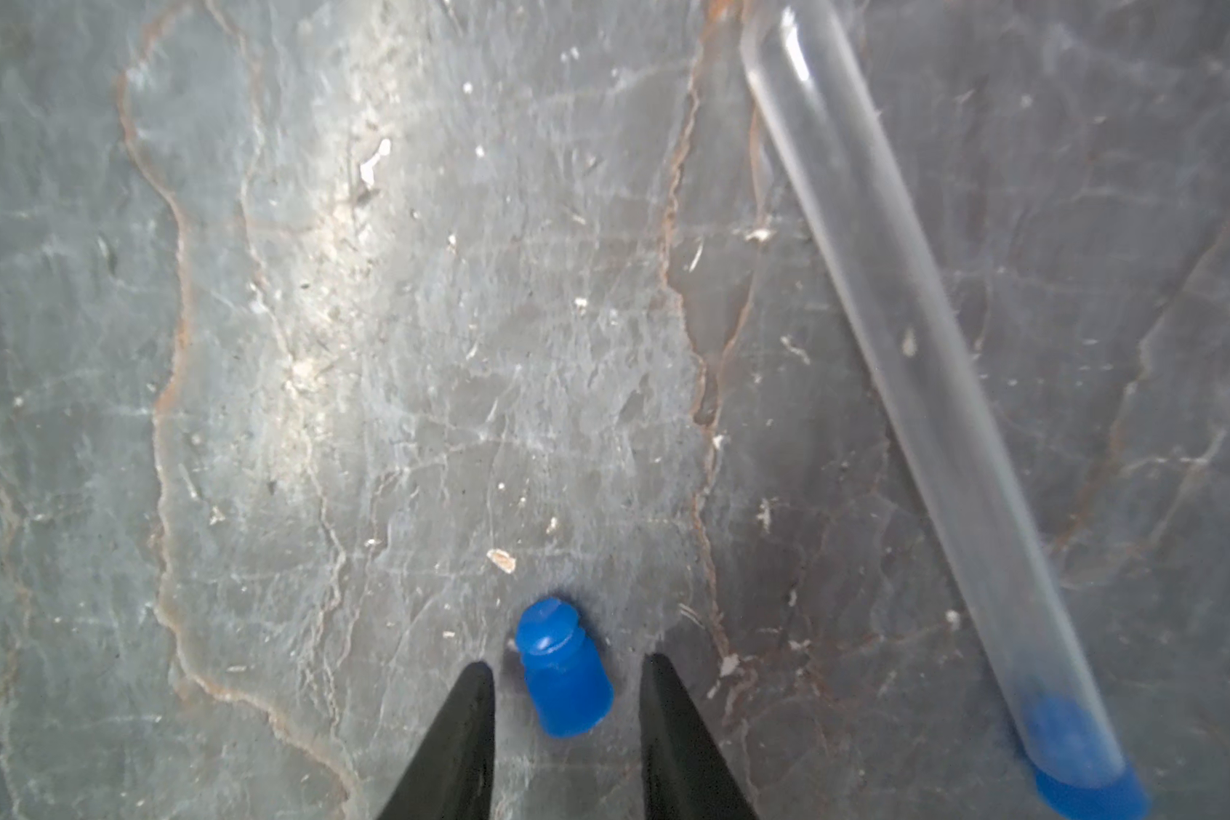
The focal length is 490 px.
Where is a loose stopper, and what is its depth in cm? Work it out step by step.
Location: (565, 683)
Opposite edges: (538, 601), (586, 731)
Size in the image = √((586 - 538)² + (731 - 601)²) = 139 px
True size ≈ 2.8 cm
Distance from the camera = focal length × true size / size in the image = 490 × 2.8 / 139 = 9.9 cm
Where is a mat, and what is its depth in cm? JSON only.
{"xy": [400, 340], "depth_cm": 9.4}
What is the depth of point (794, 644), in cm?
10.7
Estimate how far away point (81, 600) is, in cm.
10.6
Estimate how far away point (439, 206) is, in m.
0.09
